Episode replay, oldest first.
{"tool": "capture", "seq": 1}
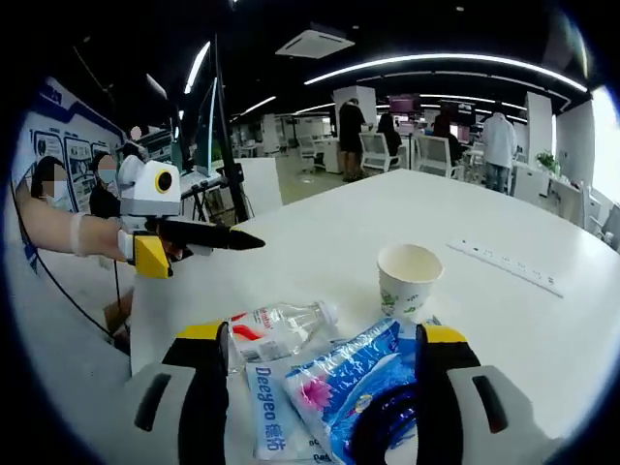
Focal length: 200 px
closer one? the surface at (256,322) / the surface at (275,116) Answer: Pretty sure it's the surface at (256,322).
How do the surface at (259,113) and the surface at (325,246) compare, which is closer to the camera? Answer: The surface at (325,246).
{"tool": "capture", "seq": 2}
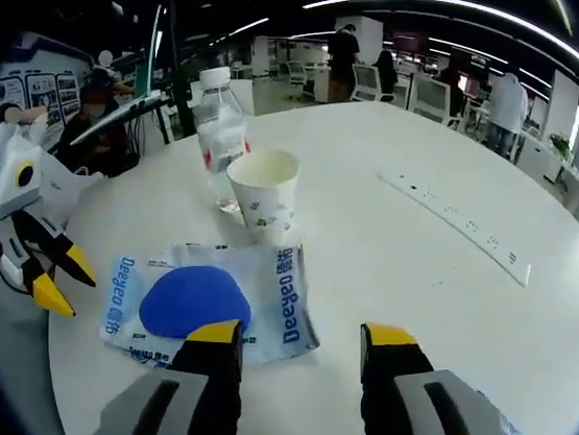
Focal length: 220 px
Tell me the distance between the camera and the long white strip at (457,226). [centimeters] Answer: Maybe 24.1 centimeters.
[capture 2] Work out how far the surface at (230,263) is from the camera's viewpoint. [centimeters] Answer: The surface at (230,263) sits about 20.5 centimeters away.
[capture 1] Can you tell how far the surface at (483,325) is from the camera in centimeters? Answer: Roughly 18.2 centimeters.
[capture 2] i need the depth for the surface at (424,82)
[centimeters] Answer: I'd estimate 168.3 centimeters.
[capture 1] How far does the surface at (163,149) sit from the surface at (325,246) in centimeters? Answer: Best guess: 488.5 centimeters.
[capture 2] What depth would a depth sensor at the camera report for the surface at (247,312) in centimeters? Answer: That's 16.5 centimeters.
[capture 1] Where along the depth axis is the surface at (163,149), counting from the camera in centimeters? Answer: The depth is 325.4 centimeters.
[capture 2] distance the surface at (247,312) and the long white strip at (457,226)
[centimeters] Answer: About 28.5 centimeters, straight-line.
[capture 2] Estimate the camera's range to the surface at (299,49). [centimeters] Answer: That's 427.2 centimeters.
